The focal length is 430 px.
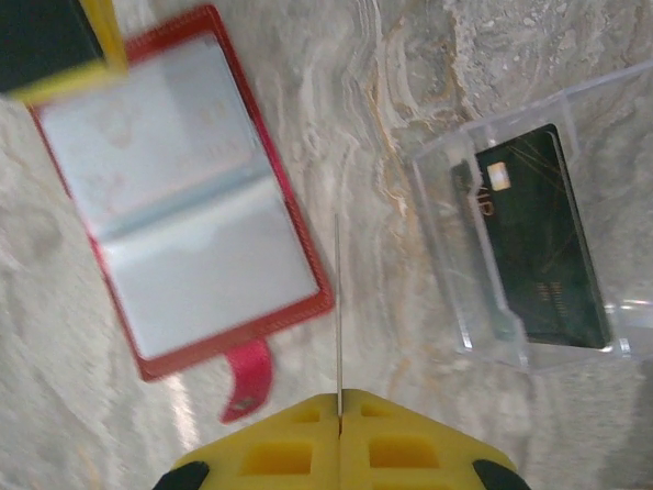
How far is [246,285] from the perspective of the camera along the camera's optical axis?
20.9 centimetres

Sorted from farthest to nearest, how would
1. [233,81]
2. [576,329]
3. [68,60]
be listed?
[233,81]
[576,329]
[68,60]

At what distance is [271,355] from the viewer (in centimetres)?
21.7

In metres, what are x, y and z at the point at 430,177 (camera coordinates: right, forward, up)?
(0.051, 0.211, 0.033)

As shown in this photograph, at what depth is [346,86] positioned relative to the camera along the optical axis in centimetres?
21.1

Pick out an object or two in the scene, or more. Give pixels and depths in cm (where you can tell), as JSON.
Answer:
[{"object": "clear box", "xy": [443, 207]}, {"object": "thin card", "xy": [337, 305], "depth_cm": 21.3}, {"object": "dark card", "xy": [537, 245], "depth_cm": 16.7}]

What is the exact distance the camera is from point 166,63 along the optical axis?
0.677ft

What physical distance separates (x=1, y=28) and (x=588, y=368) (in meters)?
0.27

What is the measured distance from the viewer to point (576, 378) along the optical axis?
211mm

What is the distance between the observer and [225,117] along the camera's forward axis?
20.4cm

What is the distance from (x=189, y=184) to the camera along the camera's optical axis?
207 mm

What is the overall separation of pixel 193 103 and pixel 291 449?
178 millimetres

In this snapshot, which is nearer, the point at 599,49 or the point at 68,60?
the point at 68,60

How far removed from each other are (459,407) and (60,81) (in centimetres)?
21.7

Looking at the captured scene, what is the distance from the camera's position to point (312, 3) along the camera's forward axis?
210 millimetres

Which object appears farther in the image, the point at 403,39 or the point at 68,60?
the point at 403,39

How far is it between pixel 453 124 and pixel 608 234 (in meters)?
0.09

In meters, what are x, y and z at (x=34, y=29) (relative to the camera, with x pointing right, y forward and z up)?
(-0.081, 0.121, 0.060)
